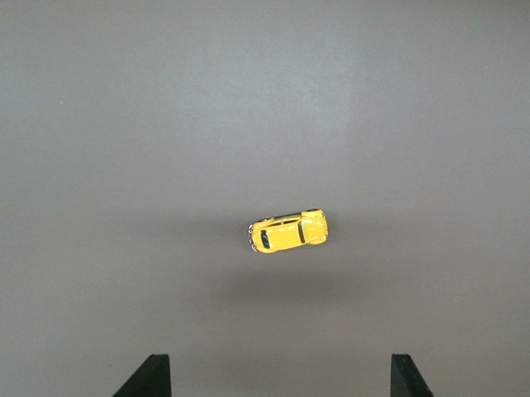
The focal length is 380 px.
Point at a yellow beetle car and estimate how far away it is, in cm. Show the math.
Pixel: (288, 231)
Edge pixels: (249, 238), (326, 224)
Span in pixels = sqrt((326 - 249)**2 + (238 - 224)**2) = 78 px
Real span ~ 10.6 cm
Depth = focal length * real span / span in pixels = 380 * 10.6 / 78 = 51.6 cm
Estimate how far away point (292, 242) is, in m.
0.499
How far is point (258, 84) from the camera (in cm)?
49.4
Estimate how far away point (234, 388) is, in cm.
57.5
